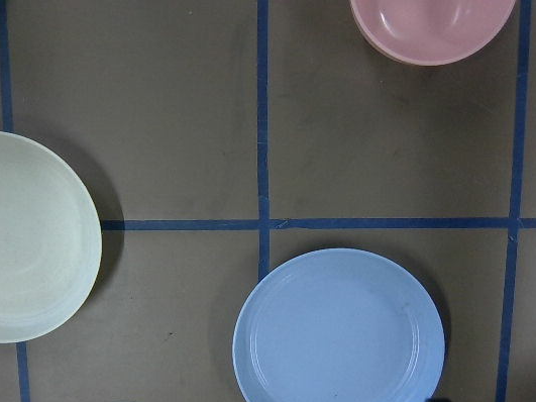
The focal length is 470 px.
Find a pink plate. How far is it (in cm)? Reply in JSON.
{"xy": [424, 32], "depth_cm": 42.0}
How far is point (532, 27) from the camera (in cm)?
42.4
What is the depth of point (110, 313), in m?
0.47
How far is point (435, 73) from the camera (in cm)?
43.2
